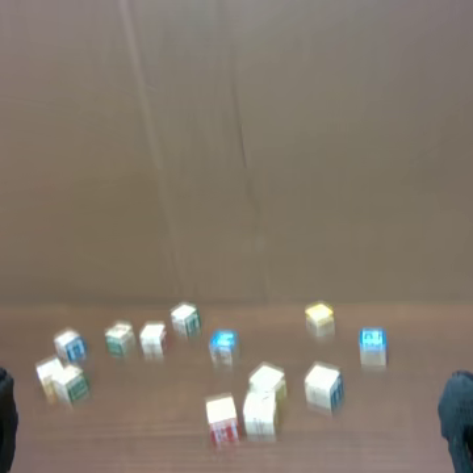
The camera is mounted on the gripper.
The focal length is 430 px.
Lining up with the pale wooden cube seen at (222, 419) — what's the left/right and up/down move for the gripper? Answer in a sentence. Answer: The offset is 17 mm to the left and 277 mm down.
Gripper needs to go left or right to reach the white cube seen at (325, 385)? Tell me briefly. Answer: Right, as far as I can tell.
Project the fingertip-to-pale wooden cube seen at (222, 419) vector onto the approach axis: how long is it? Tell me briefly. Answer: Close to 241 mm.
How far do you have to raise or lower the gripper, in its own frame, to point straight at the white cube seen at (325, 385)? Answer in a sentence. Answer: The up/down offset of the white cube seen at (325, 385) from the tool axis, in the gripper's own frame, is 264 mm down.
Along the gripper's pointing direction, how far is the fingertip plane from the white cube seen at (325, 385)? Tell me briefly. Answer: Approximately 275 mm.
